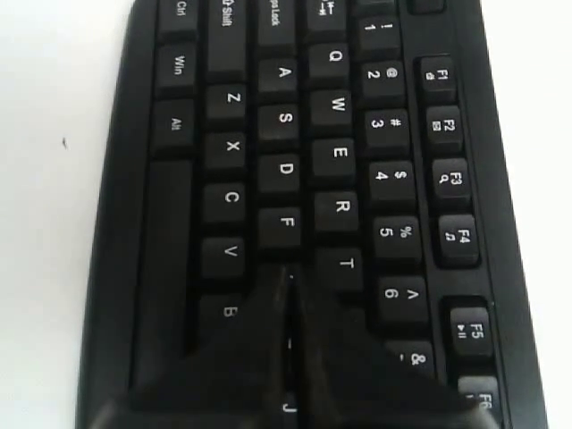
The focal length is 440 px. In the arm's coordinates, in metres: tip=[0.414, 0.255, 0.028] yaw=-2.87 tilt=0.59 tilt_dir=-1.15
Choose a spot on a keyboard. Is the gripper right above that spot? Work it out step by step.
Keyboard: at (318, 134)
Spot straight below the gripper: (295, 316)
Gap right in the picture ≈ 0.008 m
Gap up in the picture ≈ 0.061 m
Picture right, in the arm's axes = (cos(yaw), sin(yaw)) = (cos(-2.87), sin(-2.87)) = (-0.963, -0.268)
Picture up, in the arm's axes = (-sin(yaw), cos(yaw)) = (0.268, -0.963)
Move = gap right · picture right + gap up · picture up = 0.008 · (-0.963, -0.268) + 0.061 · (0.268, -0.963) = (0.009, -0.061) m
Goal = tip + move = (0.414, 0.255) + (0.009, -0.061) = (0.423, 0.194) m
Distance to move = √(0.009² + (-0.061)²) = 0.062 m
Lined up (within 0.02 m)? 0.062 ≥ 0.02, so no
